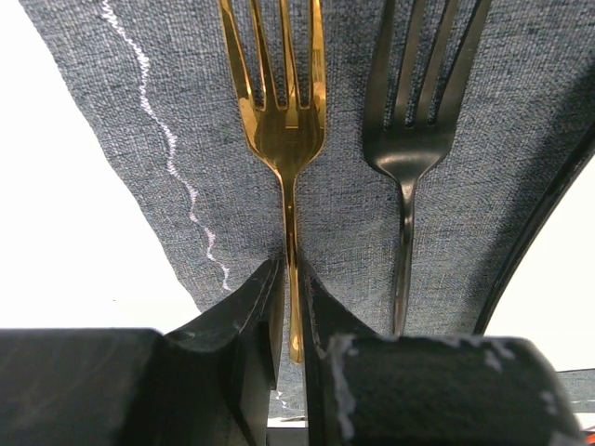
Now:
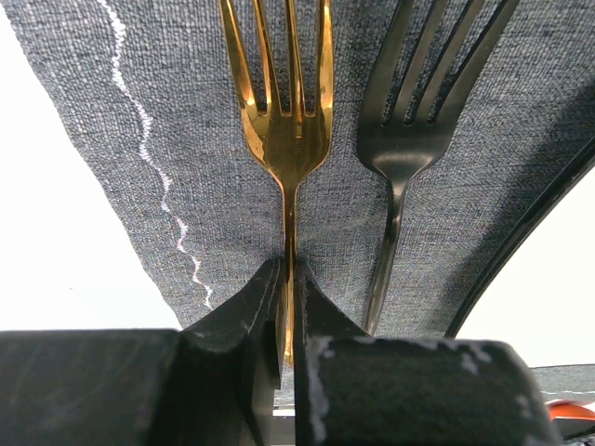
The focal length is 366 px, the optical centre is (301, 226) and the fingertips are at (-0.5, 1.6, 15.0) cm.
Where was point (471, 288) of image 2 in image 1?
[493, 285]
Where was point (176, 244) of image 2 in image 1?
[205, 253]
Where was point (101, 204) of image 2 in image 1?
[137, 217]
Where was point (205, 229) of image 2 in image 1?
[231, 236]
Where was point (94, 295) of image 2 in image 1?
[135, 305]
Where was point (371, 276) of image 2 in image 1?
[392, 277]
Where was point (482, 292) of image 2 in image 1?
[505, 288]
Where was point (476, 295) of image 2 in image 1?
[499, 291]
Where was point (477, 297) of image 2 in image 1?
[500, 294]
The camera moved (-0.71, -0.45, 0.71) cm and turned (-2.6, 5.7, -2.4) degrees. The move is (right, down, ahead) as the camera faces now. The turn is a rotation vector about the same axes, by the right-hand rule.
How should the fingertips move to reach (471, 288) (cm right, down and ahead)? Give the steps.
Same point in image 1: (493, 285)
Lens distortion: small
Corrected for the turn = (493, 285) rotated by (2.6, -5.7, 2.4) degrees = (446, 273)
Parallax in x = 446 - 471 = -25 px
Pixels from centre = 446 - 301 = 145 px
Depth = (focal length * move right - pixels from centre * move ahead) / parallax = (366 * (-0.71) - 145 * 0.71) / (-25) = (-259.86 - 102.95) / (-25) = -362.81 / (-25) = 14.5 cm
Right of the camera = (x - centre x) * depth / focal length = (471 - 301) * 14.5 / 366 = 6.7 cm
Down from the camera = (y - centre y) * depth / focal length = (288 - 226) * 14.5 / 366 = 2.5 cm
Offset = (right, down, depth) - fingertips = (6.7, 2.5, 14.5) - (-0.5, 1.6, 15.0) = (7.2, 0.9, -0.5) cm
Would closing now pinch that exact spot? no
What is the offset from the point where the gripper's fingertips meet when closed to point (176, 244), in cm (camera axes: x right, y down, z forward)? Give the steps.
Same point in image 1: (205, 253)
Lens distortion: small, but the parallax is too slight for a reliable depth
Depth by eye ≈ 13.8 cm
Right of the camera = (x - centre x) * depth / focal length = (176 - 301) * 13.8 / 366 = -4.7 cm
Down from the camera = (y - centre y) * depth / focal length = (244 - 226) * 13.8 / 366 = 0.7 cm
Offset = (right, down, depth) - fingertips = (-4.7, 0.7, 13.8) - (-0.5, 1.6, 15.0) = (-4.2, -0.9, -1.2) cm
Would closing now pinch that exact spot? maybe
